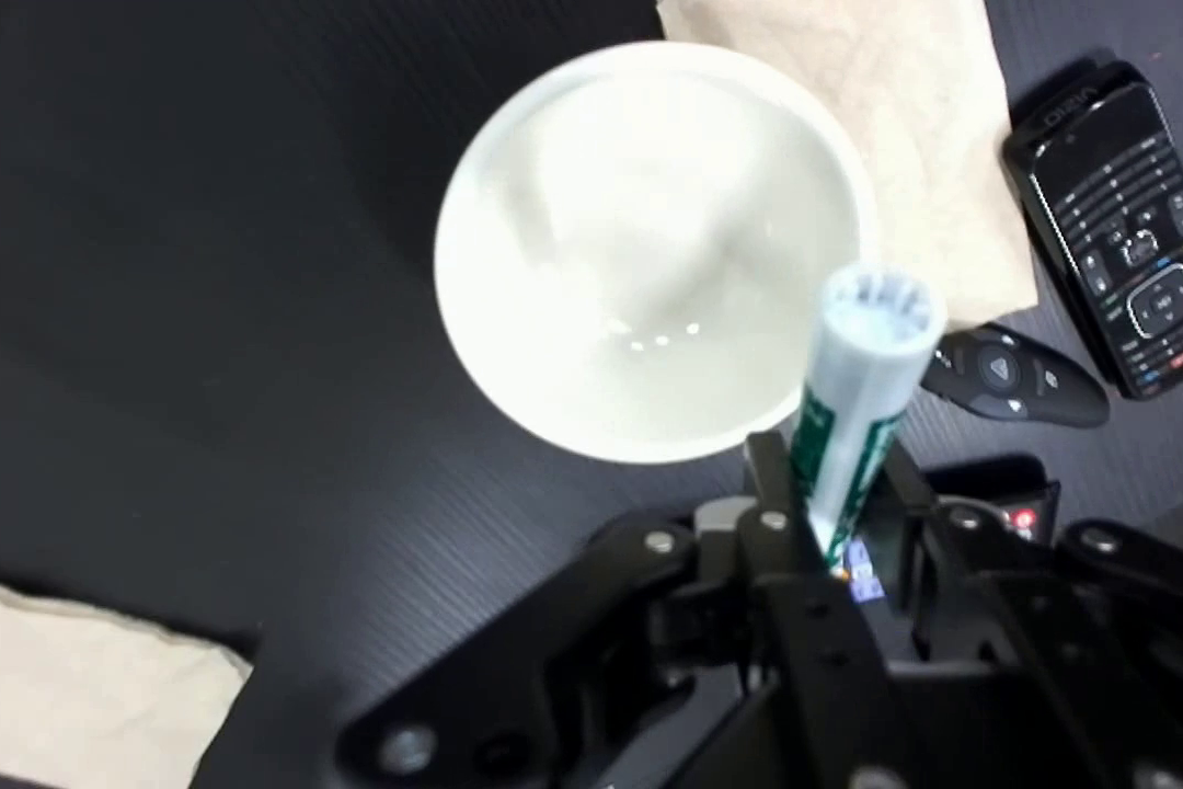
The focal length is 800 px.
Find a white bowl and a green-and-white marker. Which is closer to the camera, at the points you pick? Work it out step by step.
White bowl: pixel (659, 206), depth ≈ 28.4 cm
Green-and-white marker: pixel (879, 327), depth ≈ 12.5 cm
Comparison: 12.5 < 28.4
Closer to the camera: green-and-white marker
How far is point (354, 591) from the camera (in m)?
0.357
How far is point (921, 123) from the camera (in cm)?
28.7
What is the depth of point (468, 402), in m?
0.318
